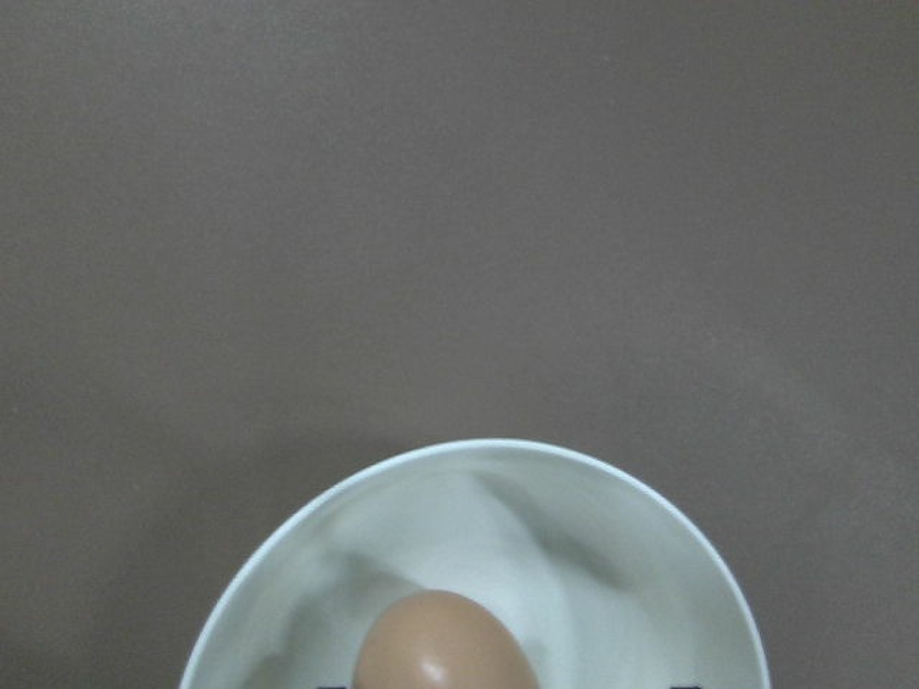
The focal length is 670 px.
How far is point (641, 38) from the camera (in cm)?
19.1
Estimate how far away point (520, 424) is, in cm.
18.0
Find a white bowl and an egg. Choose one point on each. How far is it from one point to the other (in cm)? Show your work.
White bowl: at (610, 589), depth ≈ 16.9 cm
Egg: at (435, 639), depth ≈ 14.2 cm
Difference across the image ≈ 4.3 cm
Depth difference = 16.9 - 14.2 = 2.7 cm
Distance = √(difference across the image² + depth difference²) = √(4.3² + 2.7²) = 5.1 cm
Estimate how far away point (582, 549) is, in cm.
17.0
